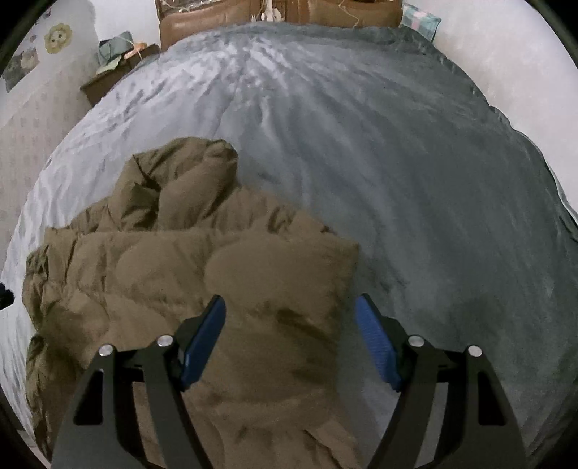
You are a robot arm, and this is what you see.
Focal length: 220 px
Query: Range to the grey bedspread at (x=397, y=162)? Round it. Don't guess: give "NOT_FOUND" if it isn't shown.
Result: Close to 33 centimeters.
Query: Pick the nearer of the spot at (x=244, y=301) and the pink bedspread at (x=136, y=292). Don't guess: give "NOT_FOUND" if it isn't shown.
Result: NOT_FOUND
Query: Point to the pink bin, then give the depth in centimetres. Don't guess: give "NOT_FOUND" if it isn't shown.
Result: NOT_FOUND
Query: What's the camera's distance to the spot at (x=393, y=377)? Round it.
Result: Roughly 6 centimeters.
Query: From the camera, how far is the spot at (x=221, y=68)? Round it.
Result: 58 centimeters from the camera.
